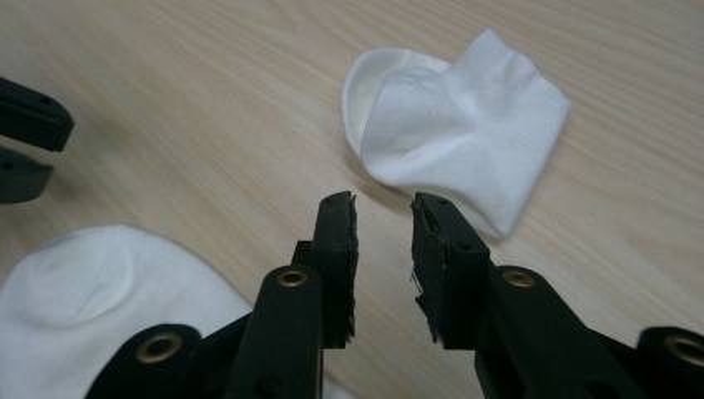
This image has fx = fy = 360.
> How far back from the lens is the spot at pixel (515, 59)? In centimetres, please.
roughly 17.0 centimetres
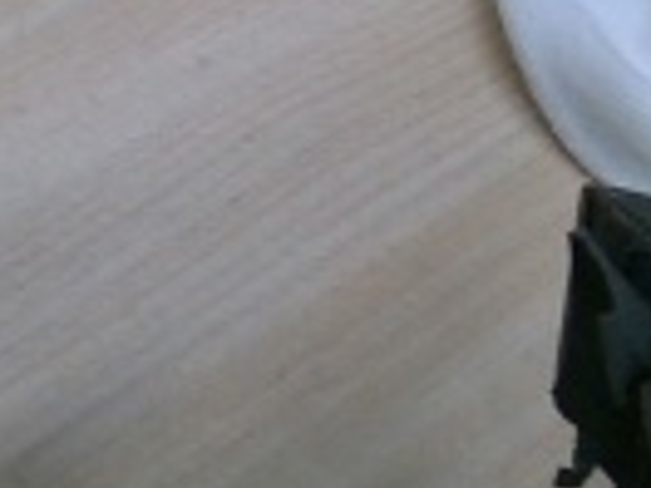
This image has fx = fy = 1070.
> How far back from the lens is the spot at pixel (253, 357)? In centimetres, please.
roughly 12.8 centimetres
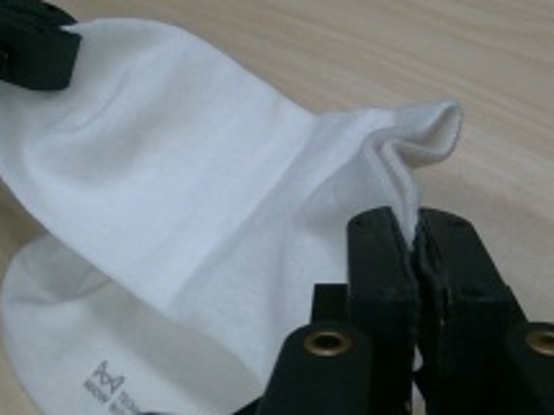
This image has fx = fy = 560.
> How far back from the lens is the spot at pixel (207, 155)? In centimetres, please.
roughly 19.6 centimetres
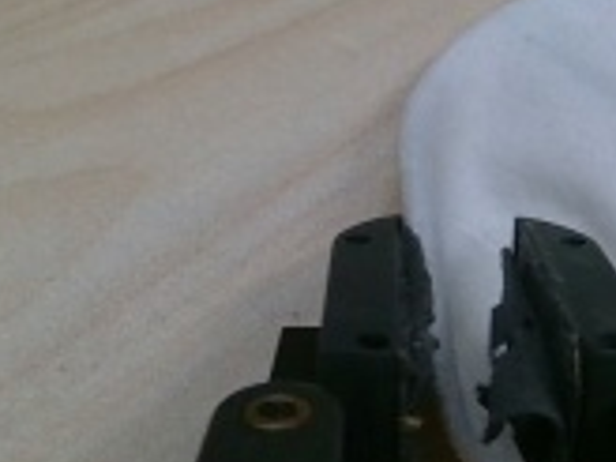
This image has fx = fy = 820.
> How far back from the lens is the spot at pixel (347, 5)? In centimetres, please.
roughly 14.2 centimetres
